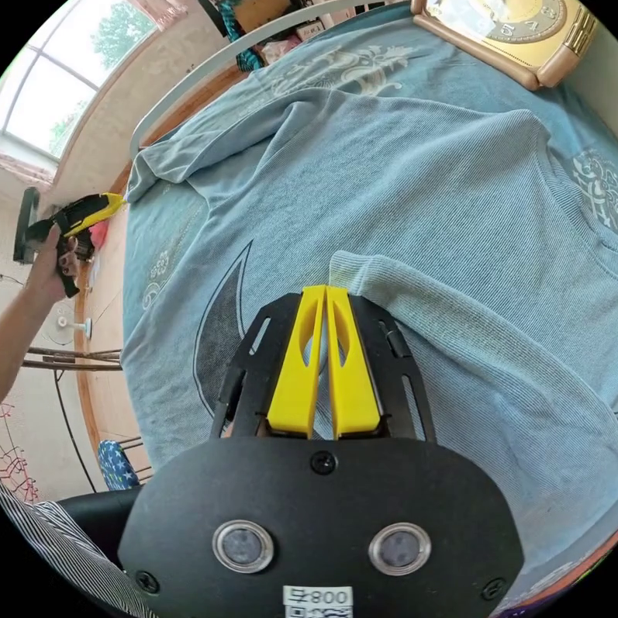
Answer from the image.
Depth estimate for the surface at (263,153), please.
Approximately 33.1 centimeters.
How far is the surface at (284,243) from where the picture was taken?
The camera is 25.8 centimeters from the surface at (284,243).
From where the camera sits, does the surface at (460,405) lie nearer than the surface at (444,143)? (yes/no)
yes
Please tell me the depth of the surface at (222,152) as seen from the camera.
It's about 37.4 centimeters away.
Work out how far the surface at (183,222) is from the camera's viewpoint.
Its depth is about 39.3 centimeters.
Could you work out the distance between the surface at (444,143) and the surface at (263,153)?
Roughly 30.3 centimeters.
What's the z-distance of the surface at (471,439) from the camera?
Roughly 15.8 centimeters from the viewpoint.
